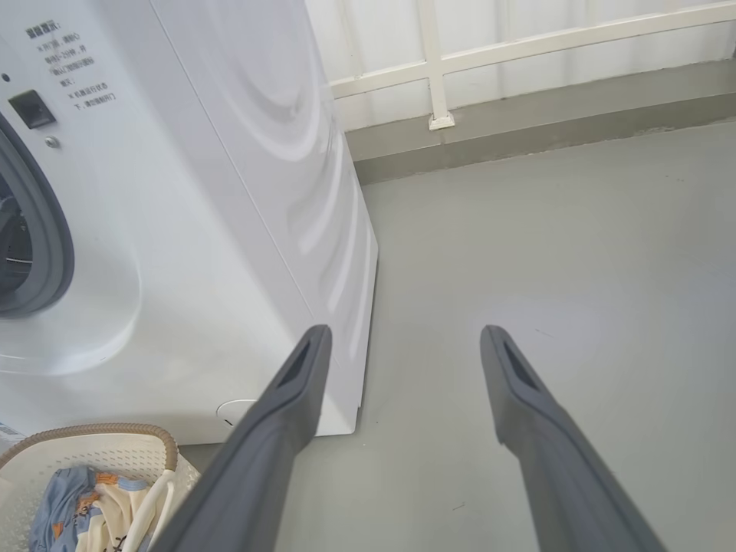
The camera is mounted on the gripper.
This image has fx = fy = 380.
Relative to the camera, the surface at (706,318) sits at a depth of 47.7 cm.
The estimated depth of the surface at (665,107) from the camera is 82.3 cm.
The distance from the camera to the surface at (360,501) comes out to 44.3 cm.
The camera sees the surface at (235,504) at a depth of 5.9 cm.
